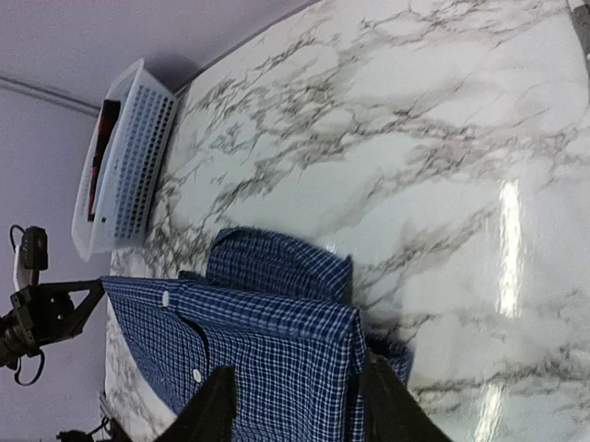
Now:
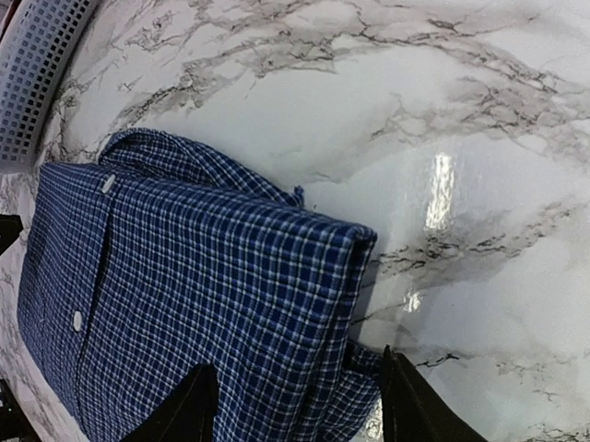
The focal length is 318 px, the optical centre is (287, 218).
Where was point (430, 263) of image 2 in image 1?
[407, 263]
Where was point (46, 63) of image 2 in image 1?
[146, 163]
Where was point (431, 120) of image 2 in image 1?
[399, 179]
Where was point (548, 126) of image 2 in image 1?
[470, 163]
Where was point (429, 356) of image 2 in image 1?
[415, 320]
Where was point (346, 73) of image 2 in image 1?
[350, 159]
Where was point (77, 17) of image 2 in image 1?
[163, 126]
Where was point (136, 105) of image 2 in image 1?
[227, 193]
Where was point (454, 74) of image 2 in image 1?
[410, 146]
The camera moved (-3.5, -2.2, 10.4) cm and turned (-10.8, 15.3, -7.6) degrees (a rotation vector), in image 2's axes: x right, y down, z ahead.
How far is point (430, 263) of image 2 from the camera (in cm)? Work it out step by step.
Match in image 1: (407, 263)
Lens distortion: too large to triangulate
Estimated depth ≈ 11.9 cm
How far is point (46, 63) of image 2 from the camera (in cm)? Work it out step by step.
Match in image 1: (146, 163)
Lens distortion: too large to triangulate
Estimated depth ≈ 28.1 cm
